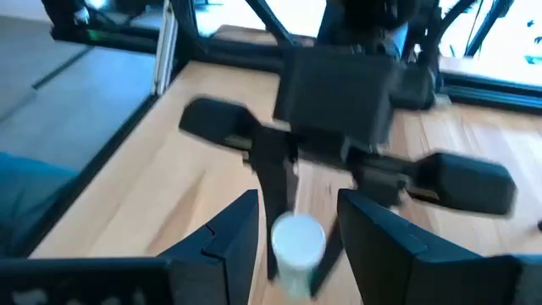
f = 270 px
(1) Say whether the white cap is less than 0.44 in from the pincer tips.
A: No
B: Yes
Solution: A
